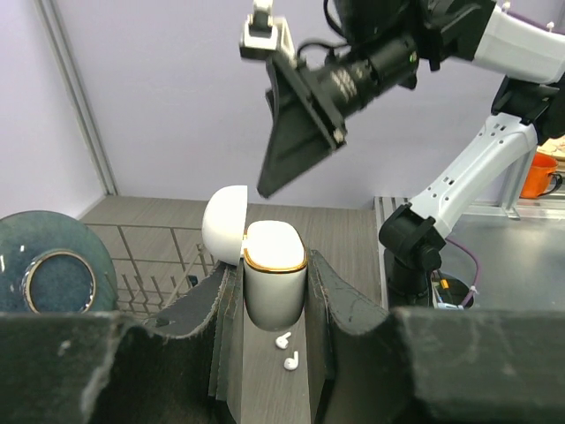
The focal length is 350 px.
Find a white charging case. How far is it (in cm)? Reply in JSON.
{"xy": [271, 249], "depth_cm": 11.8}
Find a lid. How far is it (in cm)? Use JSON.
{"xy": [226, 208], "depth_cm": 11.8}
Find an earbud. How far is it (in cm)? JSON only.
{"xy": [291, 362], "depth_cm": 47.6}
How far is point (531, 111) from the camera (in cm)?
45.6
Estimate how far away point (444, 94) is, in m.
0.699
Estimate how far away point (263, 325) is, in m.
0.121
